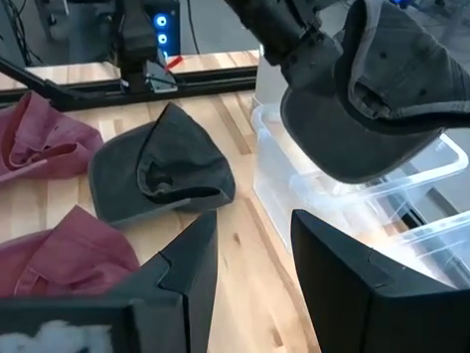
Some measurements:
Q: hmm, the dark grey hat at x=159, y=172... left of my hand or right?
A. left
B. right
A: A
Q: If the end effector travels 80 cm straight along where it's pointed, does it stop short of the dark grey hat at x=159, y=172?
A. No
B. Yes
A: A
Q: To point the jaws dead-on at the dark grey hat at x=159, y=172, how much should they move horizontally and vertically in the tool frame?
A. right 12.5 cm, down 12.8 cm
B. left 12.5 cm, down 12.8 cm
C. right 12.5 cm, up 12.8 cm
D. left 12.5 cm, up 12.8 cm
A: B
